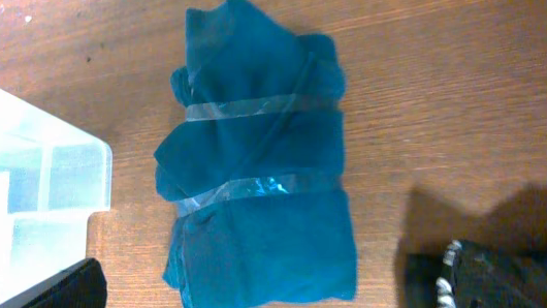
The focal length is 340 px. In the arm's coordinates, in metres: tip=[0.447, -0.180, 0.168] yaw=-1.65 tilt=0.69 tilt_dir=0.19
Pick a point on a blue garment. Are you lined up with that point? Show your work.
Blue garment: pixel (263, 249)
Going straight down, the gripper lands at: (304, 252)
Error right in the image ≈ -0.025 m
Error up in the image ≈ 0.002 m
Image right, in the arm's axes = (cos(yaw), sin(yaw)) = (cos(-1.65), sin(-1.65)) = (-0.079, -0.997)
Image up, in the arm's axes = (-sin(yaw), cos(yaw)) = (0.997, -0.079)
Move = error right × image right + error up × image up = -0.025 × (-0.079, -0.997) + 0.002 × (0.997, -0.079) = (0.004, 0.025) m
New position = tip + move = (0.447, -0.180) + (0.004, 0.025) = (0.451, -0.155) m
Length of the move = √(0.004² + 0.025²) = 0.025 m
Lined up (within 0.02 m)? 0.025 ≥ 0.02, so no
